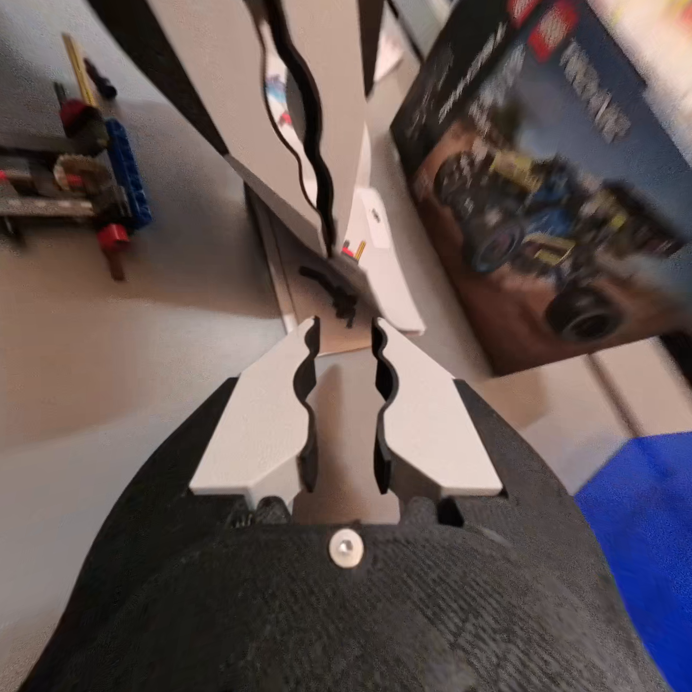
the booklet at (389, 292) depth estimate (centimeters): 18.7
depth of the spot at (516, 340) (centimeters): 21.1
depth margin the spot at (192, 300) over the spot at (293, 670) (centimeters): 12.1
